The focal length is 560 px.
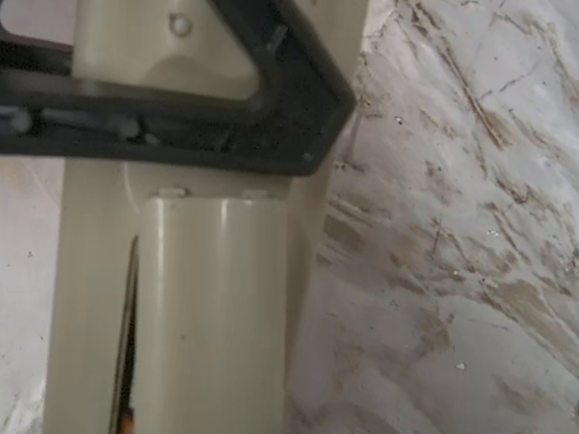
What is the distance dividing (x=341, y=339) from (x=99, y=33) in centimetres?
18.3

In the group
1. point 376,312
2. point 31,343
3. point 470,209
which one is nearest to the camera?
point 31,343

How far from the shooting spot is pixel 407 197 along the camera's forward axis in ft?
0.877

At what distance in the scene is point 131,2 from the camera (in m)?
0.081

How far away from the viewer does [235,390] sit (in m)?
0.088

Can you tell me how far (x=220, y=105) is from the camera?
8.2 centimetres

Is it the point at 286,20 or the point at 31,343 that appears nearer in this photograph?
the point at 286,20

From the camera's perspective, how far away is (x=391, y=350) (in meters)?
0.250

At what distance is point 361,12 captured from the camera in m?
0.095

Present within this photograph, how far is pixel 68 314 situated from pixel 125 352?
1.2cm

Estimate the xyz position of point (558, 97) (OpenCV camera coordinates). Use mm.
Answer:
(136, -60, 310)

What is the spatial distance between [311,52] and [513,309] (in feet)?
0.729

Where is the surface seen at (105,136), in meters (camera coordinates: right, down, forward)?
(-0.027, -0.011, 0.078)

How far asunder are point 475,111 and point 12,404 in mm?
237

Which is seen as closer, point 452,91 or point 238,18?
point 238,18

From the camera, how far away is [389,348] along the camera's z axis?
250mm

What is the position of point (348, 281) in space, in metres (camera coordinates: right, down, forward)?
(0.023, 0.024, 0.249)

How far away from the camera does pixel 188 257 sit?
0.281ft

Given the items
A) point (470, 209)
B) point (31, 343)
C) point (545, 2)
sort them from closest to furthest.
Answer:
point (31, 343) → point (470, 209) → point (545, 2)

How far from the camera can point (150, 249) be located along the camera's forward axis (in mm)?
86

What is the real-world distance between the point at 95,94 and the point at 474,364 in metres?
0.227

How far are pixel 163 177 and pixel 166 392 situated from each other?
0.103ft

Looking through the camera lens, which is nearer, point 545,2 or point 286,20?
point 286,20
